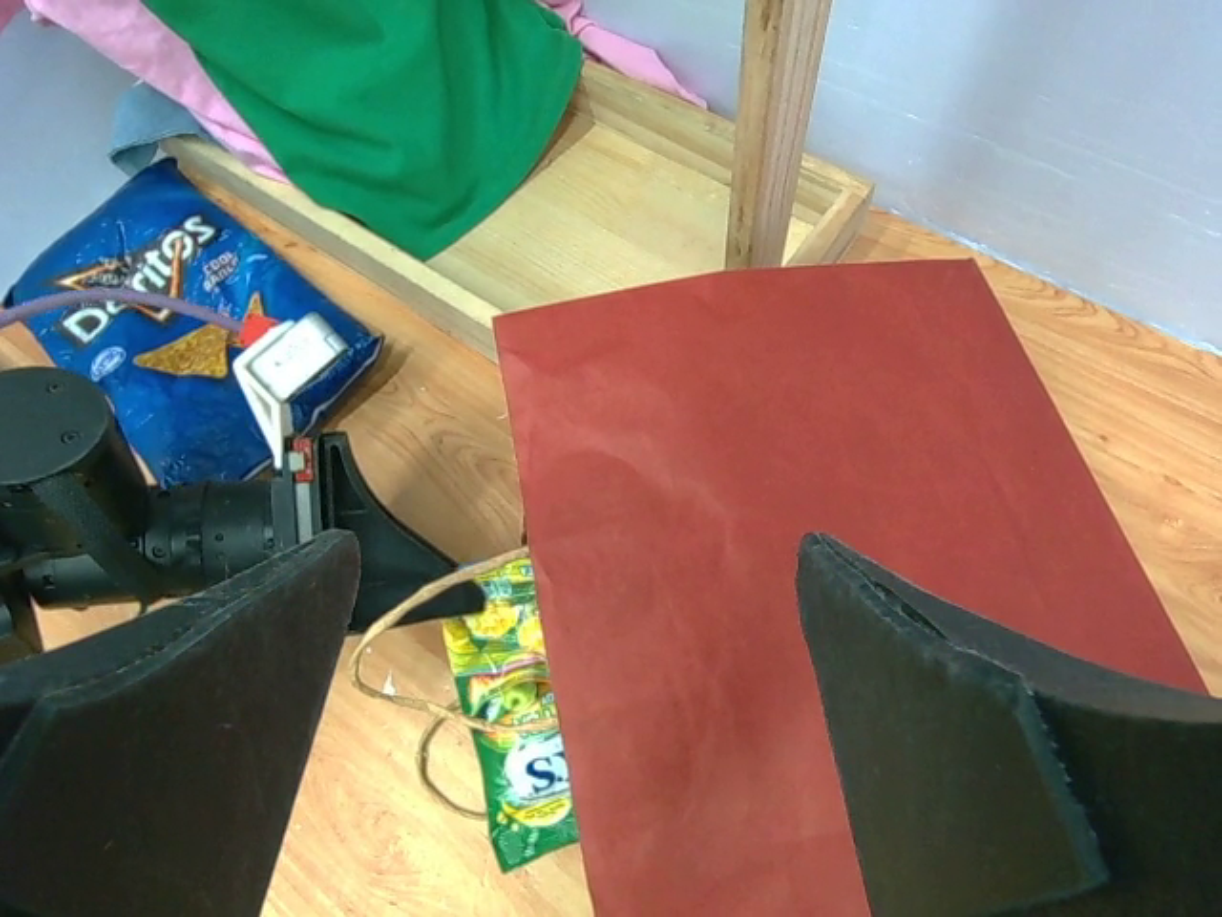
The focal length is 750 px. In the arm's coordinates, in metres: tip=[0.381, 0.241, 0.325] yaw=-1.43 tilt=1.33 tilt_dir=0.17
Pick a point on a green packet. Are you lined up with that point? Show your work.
Green packet: at (493, 648)
Where the gripper would land if lowered vertically: (621, 684)
Error right in the image ≈ -0.077 m
Error up in the image ≈ 0.036 m
Image right, in the arm's axes = (cos(yaw), sin(yaw)) = (cos(-1.43), sin(-1.43)) = (0.140, -0.990)
Image up, in the arm's axes = (-sin(yaw), cos(yaw)) = (0.990, 0.140)
Move = error right × image right + error up × image up = -0.077 × (0.140, -0.990) + 0.036 × (0.990, 0.140) = (0.025, 0.081) m
New position = tip + move = (0.381, 0.241) + (0.025, 0.081) = (0.406, 0.322) m
Distance to move = √(0.025² + 0.081²) = 0.085 m
Lined up (within 0.02 m)? 0.085 ≥ 0.02, so no
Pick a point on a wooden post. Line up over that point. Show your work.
Wooden post: at (783, 29)
Where the gripper would land if lowered vertically: (621, 684)
Error right in the image ≈ 0.070 m
Error up in the image ≈ 0.226 m
Image right, in the arm's axes = (cos(yaw), sin(yaw)) = (cos(-1.43), sin(-1.43)) = (0.140, -0.990)
Image up, in the arm's axes = (-sin(yaw), cos(yaw)) = (0.990, 0.140)
Move = error right × image right + error up × image up = 0.070 × (0.140, -0.990) + 0.226 × (0.990, 0.140) = (0.234, -0.038) m
New position = tip + move = (0.381, 0.241) + (0.234, -0.038) = (0.615, 0.203) m
Distance to move = √(0.234² + (-0.038)²) = 0.237 m
Lined up before the move (within 0.02 m)? 0.237 ≥ 0.02, so no
